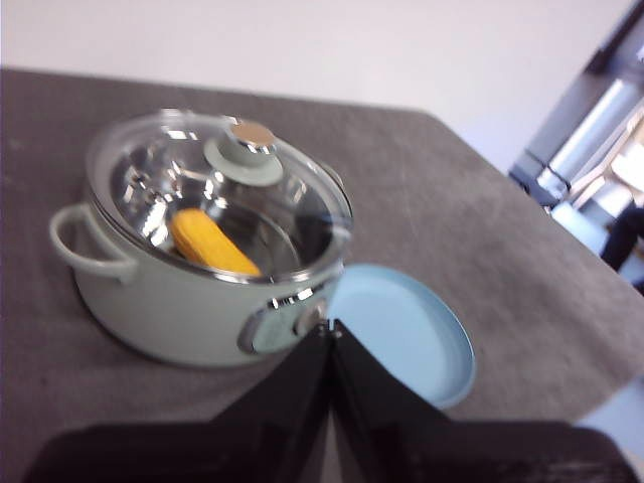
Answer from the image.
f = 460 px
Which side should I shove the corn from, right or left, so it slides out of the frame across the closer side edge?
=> right
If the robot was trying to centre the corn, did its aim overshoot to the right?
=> yes
